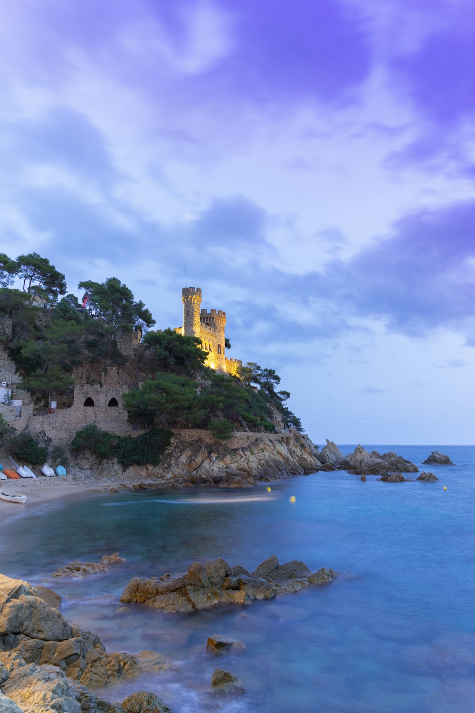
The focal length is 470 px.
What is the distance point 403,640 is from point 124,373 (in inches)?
1374

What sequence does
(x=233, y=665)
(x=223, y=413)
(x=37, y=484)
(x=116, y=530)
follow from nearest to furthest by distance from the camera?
(x=233, y=665), (x=116, y=530), (x=37, y=484), (x=223, y=413)

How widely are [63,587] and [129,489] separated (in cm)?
1903

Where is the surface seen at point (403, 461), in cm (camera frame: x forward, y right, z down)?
(5369, 1906, 1208)

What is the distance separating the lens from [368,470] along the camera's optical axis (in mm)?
49531

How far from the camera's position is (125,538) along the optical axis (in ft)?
54.4

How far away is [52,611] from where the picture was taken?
21.1 feet

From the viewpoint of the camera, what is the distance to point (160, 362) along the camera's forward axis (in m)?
42.9

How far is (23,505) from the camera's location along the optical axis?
2202 centimetres

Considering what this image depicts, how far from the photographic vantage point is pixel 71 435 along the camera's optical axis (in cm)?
3111

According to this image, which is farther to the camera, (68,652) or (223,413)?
(223,413)

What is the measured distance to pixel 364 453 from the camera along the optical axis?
54.8 m

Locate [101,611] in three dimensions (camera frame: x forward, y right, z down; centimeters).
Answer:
(955, -278, 520)

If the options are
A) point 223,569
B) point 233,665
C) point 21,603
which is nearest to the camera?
point 21,603

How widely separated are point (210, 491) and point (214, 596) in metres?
20.6

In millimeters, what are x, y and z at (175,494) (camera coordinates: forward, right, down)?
(28219, -3712, 8326)

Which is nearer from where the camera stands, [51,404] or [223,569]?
[223,569]

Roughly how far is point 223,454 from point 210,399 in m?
4.66

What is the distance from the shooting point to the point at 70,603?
9.95 metres

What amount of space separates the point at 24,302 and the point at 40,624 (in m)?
34.6

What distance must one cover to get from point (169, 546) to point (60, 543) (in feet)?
11.8

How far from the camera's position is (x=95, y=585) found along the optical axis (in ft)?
36.7

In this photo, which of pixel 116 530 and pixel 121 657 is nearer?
pixel 121 657
